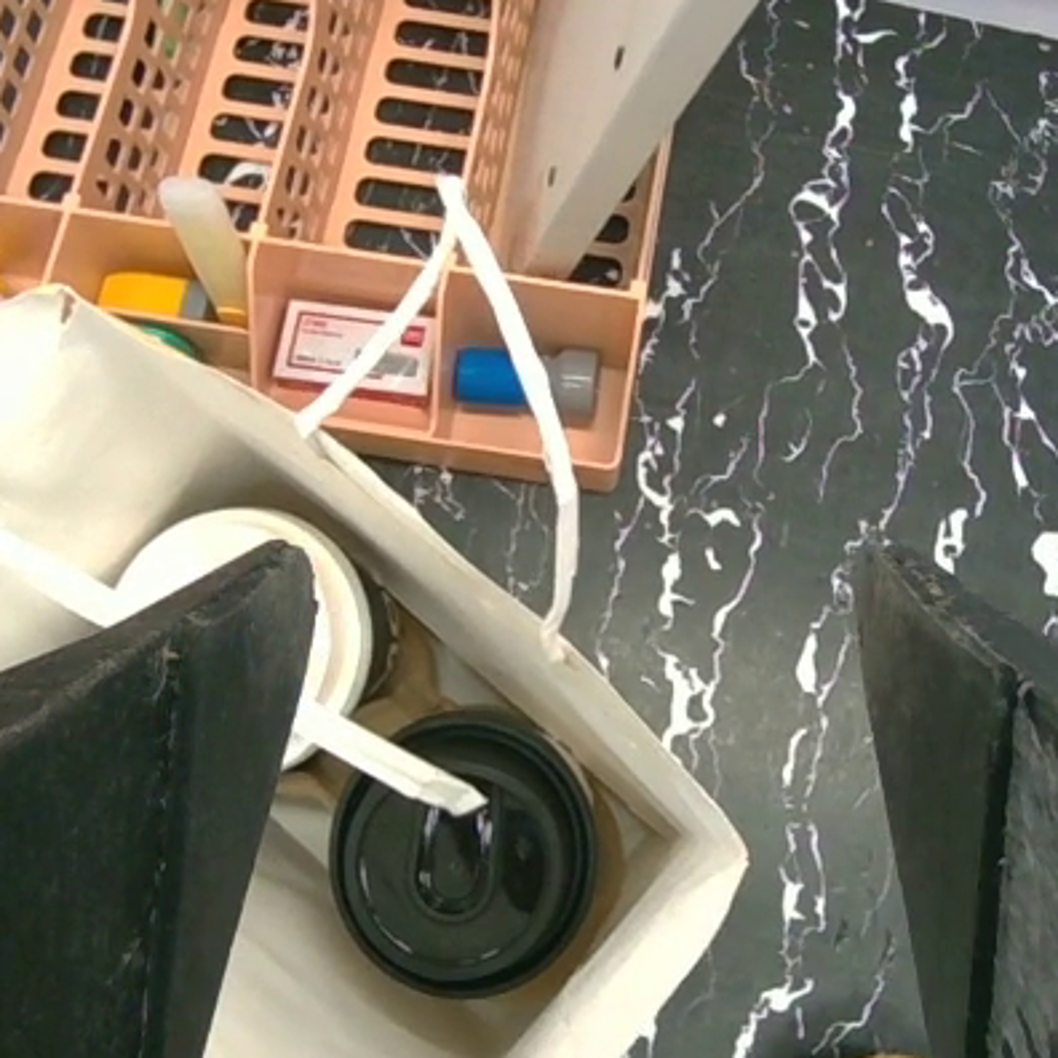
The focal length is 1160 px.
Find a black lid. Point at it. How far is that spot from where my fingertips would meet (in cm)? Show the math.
Where the fingertips would meet: pixel (576, 569), depth ≈ 14.9 cm
Black lid: pixel (466, 888), depth ≈ 36.3 cm
Ahead = object depth - fingertip depth = 36.3 - 14.9 = 21.4 cm
Right of the fingertips ≈ -4.6 cm
Down from the fingertips ≈ 12.6 cm
Distance = √(ahead² + right² + down²) = √(21.4² + (-4.6)² + 12.6²) = 25.3 cm
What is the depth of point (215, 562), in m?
0.38
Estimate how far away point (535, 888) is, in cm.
35.9
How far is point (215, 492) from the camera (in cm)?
40.7
